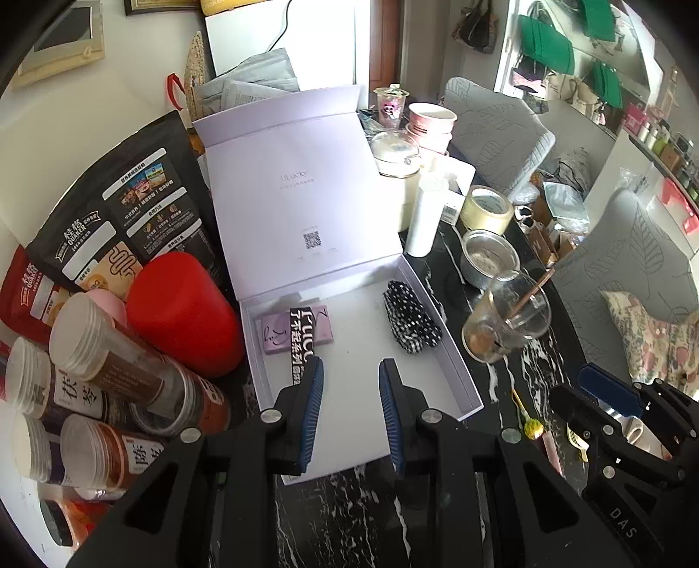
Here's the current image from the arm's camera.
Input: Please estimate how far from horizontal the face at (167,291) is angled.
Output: 6 deg
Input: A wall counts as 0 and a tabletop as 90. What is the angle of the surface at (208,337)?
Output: 1 deg
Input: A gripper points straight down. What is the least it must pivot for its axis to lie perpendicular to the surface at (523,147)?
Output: 75 deg
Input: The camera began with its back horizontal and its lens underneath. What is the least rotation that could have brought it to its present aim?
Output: 34 deg
